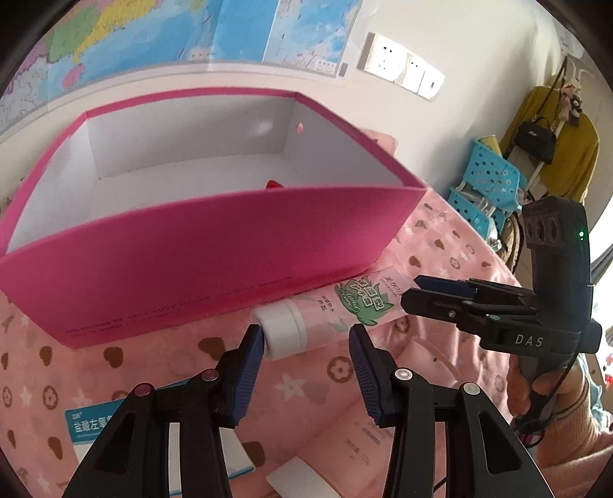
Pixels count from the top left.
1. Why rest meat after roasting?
To help it keep its juices
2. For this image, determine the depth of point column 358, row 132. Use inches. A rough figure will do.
In camera coordinates, point column 358, row 132 has a depth of 8 inches.
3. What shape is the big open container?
Rectangular, like a shoebox
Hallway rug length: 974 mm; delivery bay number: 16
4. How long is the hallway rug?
The hallway rug is 974 mm long.
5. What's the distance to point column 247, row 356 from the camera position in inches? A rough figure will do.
From where the picture was taken, point column 247, row 356 is about 3 inches away.
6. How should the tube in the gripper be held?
Grip it gently and keep its cap closed so the contents don't squeeze out.
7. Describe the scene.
A black gripper is near a tube with a green design, in front of an open pink box on a patterned pink cloth. More tubes and a blue and white item lie in the foreground, and a hand holds a black device on the right. Behind are a map, wall sockets, blue baskets and a hanging mustard garment.
